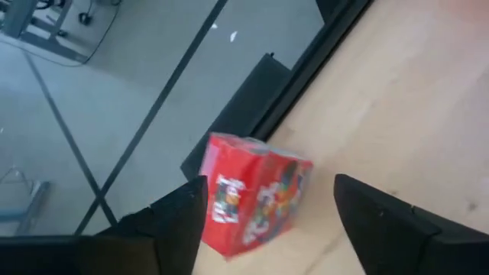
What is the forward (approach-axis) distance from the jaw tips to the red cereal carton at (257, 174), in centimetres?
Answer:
Around 2.9 cm to go.
